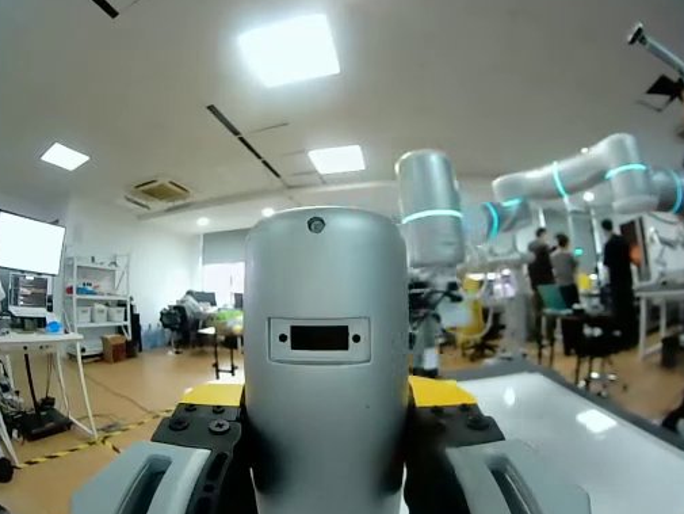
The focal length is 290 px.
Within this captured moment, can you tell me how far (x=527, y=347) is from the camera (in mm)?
2072

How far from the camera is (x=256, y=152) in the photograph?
9.997ft

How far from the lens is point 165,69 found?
59.22 inches

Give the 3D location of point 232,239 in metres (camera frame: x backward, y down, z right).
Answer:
(-5.543, -0.358, -2.229)

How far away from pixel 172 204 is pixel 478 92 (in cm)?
464.5

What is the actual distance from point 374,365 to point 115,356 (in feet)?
15.222

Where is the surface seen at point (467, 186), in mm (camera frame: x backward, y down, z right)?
(-4043, -1082, 1949)

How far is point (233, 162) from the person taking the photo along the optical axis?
317.8 cm

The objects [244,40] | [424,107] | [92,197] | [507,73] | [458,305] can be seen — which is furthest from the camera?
[92,197]

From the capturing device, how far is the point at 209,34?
4.313ft

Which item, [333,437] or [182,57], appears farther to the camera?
[182,57]

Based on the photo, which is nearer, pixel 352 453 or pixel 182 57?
pixel 352 453

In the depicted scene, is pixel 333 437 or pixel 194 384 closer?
pixel 333 437

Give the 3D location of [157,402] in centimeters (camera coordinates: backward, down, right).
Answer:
(-203.0, 136.7, -171.3)

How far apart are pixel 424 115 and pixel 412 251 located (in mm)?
2596

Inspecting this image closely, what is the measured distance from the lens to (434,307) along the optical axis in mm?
400

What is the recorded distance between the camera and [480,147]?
119.51 inches

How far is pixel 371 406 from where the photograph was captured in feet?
0.227

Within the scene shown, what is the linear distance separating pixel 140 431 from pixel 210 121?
2725 millimetres

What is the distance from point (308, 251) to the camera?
0.074 m

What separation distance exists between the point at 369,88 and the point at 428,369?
2.353 m

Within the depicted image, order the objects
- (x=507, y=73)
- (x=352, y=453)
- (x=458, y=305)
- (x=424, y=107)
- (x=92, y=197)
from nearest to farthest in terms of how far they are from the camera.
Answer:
(x=352, y=453) < (x=458, y=305) < (x=507, y=73) < (x=424, y=107) < (x=92, y=197)

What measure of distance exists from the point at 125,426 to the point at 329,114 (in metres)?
3.203
